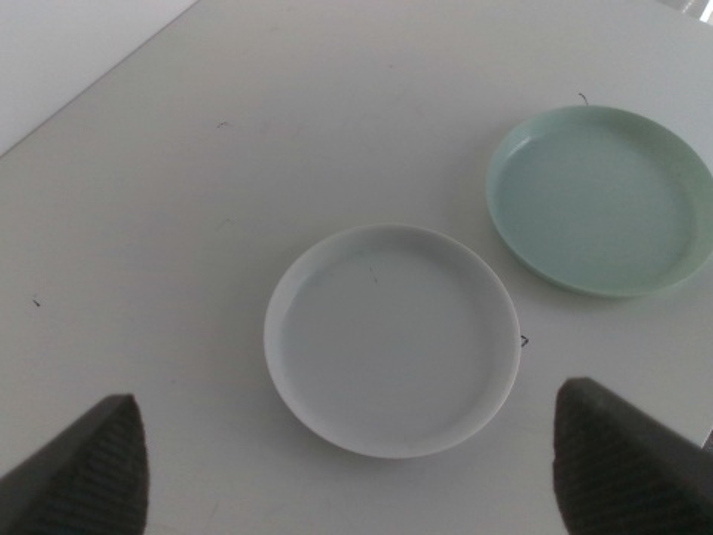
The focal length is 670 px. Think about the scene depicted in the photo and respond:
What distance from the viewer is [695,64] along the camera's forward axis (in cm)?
66.4

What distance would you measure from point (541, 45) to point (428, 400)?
39.7 centimetres

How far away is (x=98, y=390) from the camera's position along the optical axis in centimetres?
50.8

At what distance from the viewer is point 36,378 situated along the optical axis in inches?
20.28

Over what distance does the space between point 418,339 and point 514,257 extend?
11.1 centimetres

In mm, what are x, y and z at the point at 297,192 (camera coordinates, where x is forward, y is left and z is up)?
(605, 53, 68)

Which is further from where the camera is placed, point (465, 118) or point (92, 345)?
point (465, 118)

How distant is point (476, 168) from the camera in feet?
1.989

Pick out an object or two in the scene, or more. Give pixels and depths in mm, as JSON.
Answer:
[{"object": "white bowl", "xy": [394, 341], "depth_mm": 517}, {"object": "mint green bowl", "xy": [606, 199], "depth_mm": 579}]

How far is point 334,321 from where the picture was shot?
0.528 m

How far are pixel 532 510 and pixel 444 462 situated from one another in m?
0.063

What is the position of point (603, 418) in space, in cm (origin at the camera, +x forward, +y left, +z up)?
(10.2, -3.7, -2.2)

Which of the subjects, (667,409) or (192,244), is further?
(192,244)

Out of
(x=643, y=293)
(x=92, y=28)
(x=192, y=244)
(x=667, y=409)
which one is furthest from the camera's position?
(x=92, y=28)

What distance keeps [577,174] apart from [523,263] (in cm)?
10.6

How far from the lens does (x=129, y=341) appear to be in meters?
0.531

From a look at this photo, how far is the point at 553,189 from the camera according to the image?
0.587 metres

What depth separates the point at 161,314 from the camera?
1.782ft
